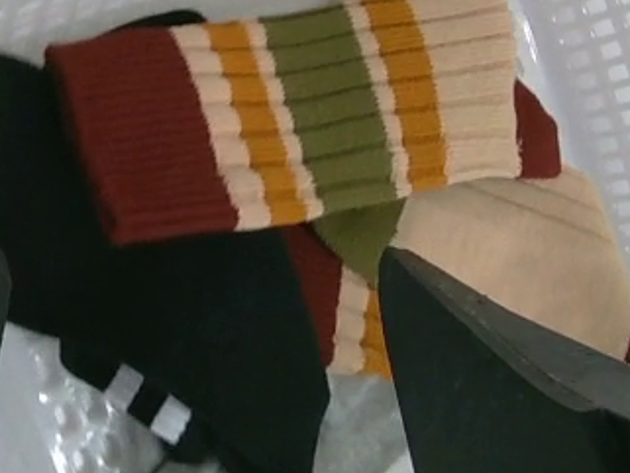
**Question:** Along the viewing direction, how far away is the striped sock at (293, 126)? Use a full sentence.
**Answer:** Relative to the camera, the striped sock at (293, 126) sits at a depth of 24.6 cm.

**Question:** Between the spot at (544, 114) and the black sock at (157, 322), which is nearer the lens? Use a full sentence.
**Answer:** Depth-wise, of the black sock at (157, 322) and the spot at (544, 114), the nearer is the black sock at (157, 322).

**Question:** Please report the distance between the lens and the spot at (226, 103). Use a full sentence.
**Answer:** The camera's distance to the spot at (226, 103) comes out to 23.4 cm.

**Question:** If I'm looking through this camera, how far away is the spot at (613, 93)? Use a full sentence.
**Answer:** Relative to the camera, the spot at (613, 93) sits at a depth of 36.3 cm.

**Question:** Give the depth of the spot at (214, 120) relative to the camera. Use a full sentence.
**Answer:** The depth at the spot at (214, 120) is 23.0 cm.

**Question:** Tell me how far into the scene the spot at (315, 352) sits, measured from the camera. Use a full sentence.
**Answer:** The spot at (315, 352) sits 24.6 cm from the camera.

